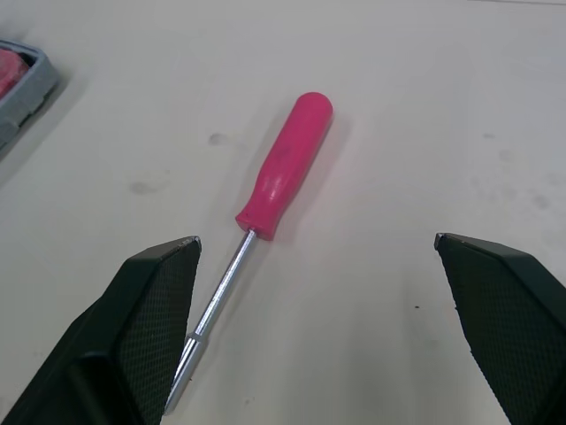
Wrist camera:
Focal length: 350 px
I need to know: is the spot at (522,269) over 3.7 cm from the camera? Yes.
Estimate the distance between the camera and the spot at (206,119). Looks like 23.1 cm.
Could you estimate how far the spot at (499,297) is from the camera? The camera is 7.4 cm from the spot at (499,297).
camera to the spot at (489,160) distance pls Its depth is about 18.3 cm.
Is the spot at (481,321) out past 20 cm from the camera? No.
Where along the depth axis is the spot at (484,260), counting from the camera? It's 7.9 cm away.
